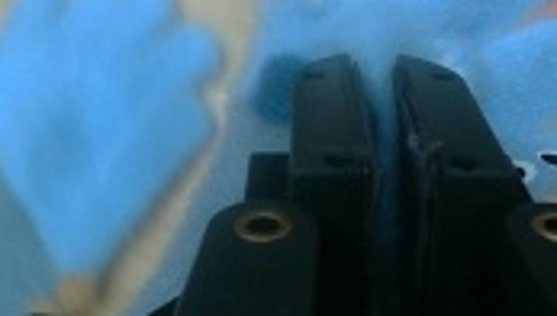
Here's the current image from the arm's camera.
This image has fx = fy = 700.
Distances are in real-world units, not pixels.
Q1. how far between point x=313, y=14 and point x=20, y=204
A1. They're about 4.7 inches apart.

Q2. Would point x=503, y=204 be more than 1 inch from the camera in this shot? Yes or no?
A2. Yes

Q3. how far away is point x=313, y=14 from the camera in this shot
A3. It's about 3.8 inches away.

Q4. how much further is point x=20, y=204 than point x=452, y=301 from the cam
A4. 4.4 inches more distance.

Q5. If I'm looking through this camera, how far away is point x=307, y=253?
A5. About 2.7 inches from the camera.

Q6. What depth would a depth sensor at the camera report for point x=94, y=69?
A6. Estimated at 8.3 inches.

